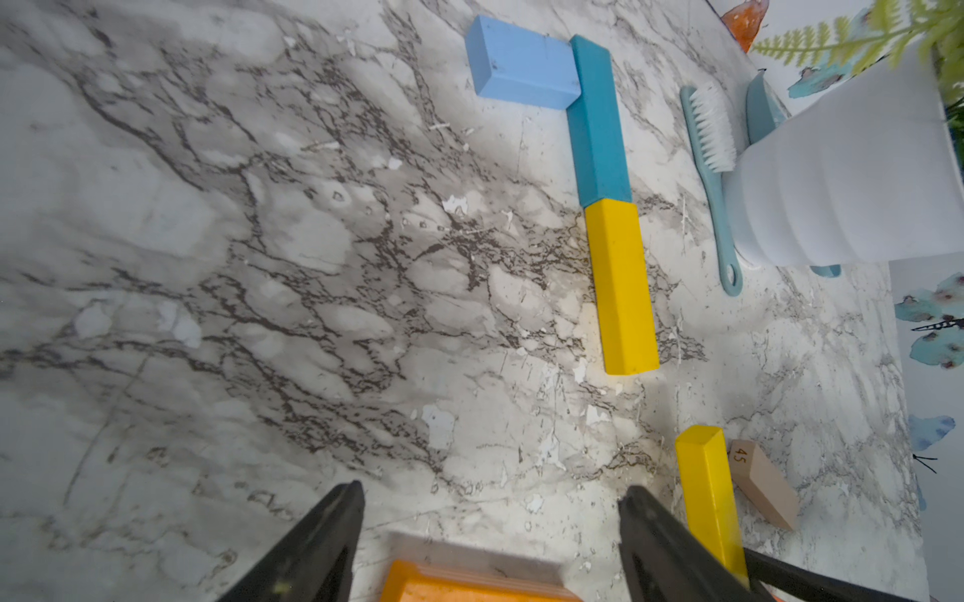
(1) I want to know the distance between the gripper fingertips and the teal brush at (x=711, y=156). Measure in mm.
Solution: Roughly 293 millimetres.
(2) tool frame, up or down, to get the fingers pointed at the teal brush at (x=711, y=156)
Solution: Up.
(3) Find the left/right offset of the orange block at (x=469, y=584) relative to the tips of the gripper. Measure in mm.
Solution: Left 6 millimetres.
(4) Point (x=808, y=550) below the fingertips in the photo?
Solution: Yes.
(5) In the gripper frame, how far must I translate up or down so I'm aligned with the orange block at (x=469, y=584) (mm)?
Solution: Down 50 millimetres.
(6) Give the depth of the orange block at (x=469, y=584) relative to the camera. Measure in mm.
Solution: Roughly 121 millimetres.
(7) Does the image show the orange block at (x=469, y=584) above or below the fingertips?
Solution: Below.
